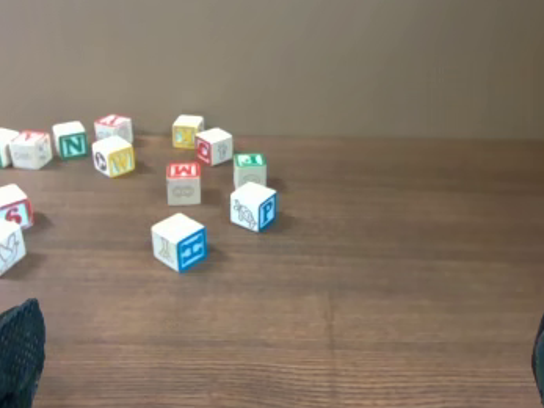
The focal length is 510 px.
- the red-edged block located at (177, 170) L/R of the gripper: left
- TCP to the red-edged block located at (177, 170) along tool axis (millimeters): 358
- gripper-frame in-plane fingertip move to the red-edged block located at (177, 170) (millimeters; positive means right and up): -109, -150
